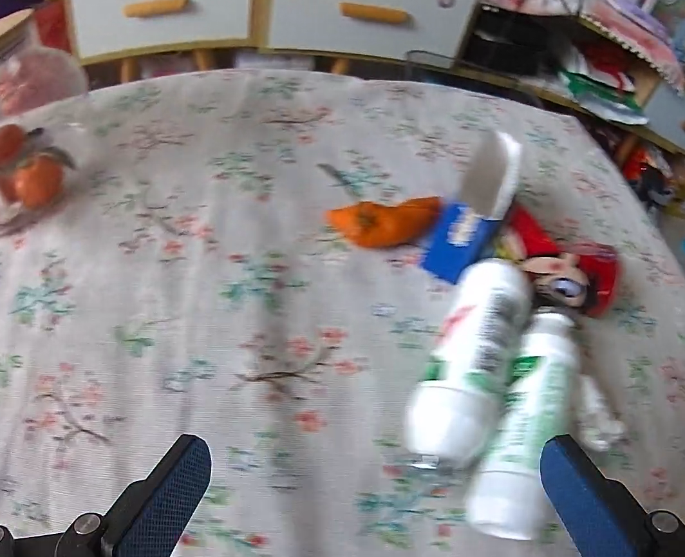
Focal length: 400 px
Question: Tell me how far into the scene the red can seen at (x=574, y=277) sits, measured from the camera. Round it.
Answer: 20 centimeters

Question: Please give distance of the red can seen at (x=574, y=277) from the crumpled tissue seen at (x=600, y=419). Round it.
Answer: 8 centimeters

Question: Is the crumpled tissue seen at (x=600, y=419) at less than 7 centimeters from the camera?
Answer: no

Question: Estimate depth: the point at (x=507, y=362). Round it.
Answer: 17 centimeters

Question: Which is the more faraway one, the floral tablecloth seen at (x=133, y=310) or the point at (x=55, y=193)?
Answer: the point at (x=55, y=193)

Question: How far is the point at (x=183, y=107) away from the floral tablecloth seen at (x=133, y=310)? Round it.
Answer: 20 centimeters

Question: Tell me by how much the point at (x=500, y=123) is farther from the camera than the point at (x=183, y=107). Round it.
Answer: 7 centimeters

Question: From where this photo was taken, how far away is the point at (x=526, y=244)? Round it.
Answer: 20 centimeters

